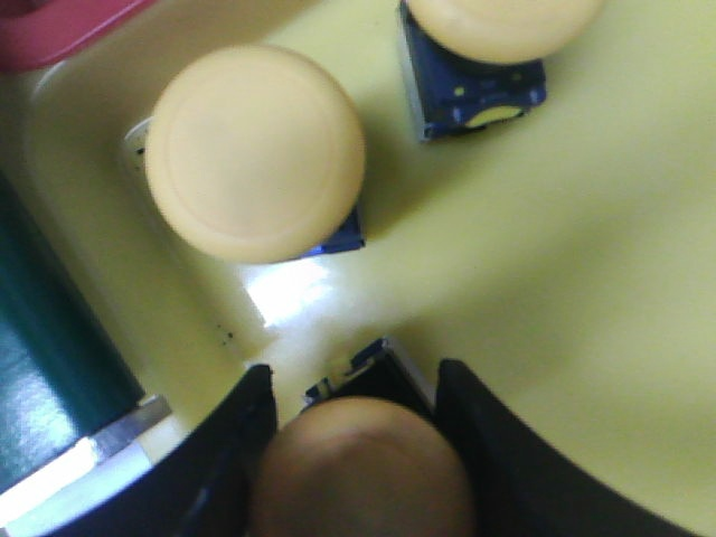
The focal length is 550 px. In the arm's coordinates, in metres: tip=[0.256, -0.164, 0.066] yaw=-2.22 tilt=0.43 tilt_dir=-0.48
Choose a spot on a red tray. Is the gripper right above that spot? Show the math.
Red tray: pixel (55, 24)
Where the gripper would land: (368, 407)
Gap right in the image ≈ -0.080 m
Gap up in the image ≈ 0.096 m
Image right, in the arm's axes = (cos(yaw), sin(yaw)) = (cos(-2.22), sin(-2.22)) = (-0.605, -0.797)
Image up, in the arm's axes = (-sin(yaw), cos(yaw)) = (0.797, -0.605)
Move = gap right * image right + gap up * image up = -0.080 * (-0.605, -0.797) + 0.096 * (0.797, -0.605) = (0.125, 0.006) m
Goal = tip + move = (0.256, -0.164) + (0.125, 0.006) = (0.381, -0.158) m
Distance to move = sqrt(0.125^2 + 0.006^2) = 0.125 m
Lined up (within 0.02 m)? 0.125 >= 0.02, so no
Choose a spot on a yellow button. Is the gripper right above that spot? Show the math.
Yellow button: pixel (360, 469)
Where the gripper would land: (368, 407)
Gap right in the image ≈ 0.001 m
Gap up in the image ≈ -0.002 m
Image right, in the arm's axes = (cos(yaw), sin(yaw)) = (cos(-2.22), sin(-2.22)) = (-0.605, -0.797)
Image up, in the arm's axes = (-sin(yaw), cos(yaw)) = (0.797, -0.605)
Move = gap right * image right + gap up * image up = 0.001 * (-0.605, -0.797) + (-0.002) * (0.797, -0.605) = (-0.002, 0.000) m
Goal = tip + move = (0.256, -0.164) + (-0.002, 0.000) = (0.254, -0.164) m
Distance to move = sqrt((-0.002)^2 + 0.000^2) = 0.002 m
Lined up (within 0.02 m)? 0.002 < 0.02, so yes
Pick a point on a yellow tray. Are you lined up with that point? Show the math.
Yellow tray: pixel (582, 281)
Where the gripper would land: (368, 407)
Gap right in the image ≈ 0.061 m
Gap up in the image ≈ 0.025 m
Image right, in the arm's axes = (cos(yaw), sin(yaw)) = (cos(-2.22), sin(-2.22)) = (-0.605, -0.797)
Image up, in the arm's axes = (-sin(yaw), cos(yaw)) = (0.797, -0.605)
Move = gap right * image right + gap up * image up = 0.061 * (-0.605, -0.797) + 0.025 * (0.797, -0.605) = (-0.017, -0.064) m
Goal = tip + move = (0.256, -0.164) + (-0.017, -0.064) = (0.239, -0.228) m
Distance to move = sqrt((-0.017)^2 + (-0.064)^2) = 0.066 m
Lined up (within 0.02 m)? 0.066 >= 0.02, so no
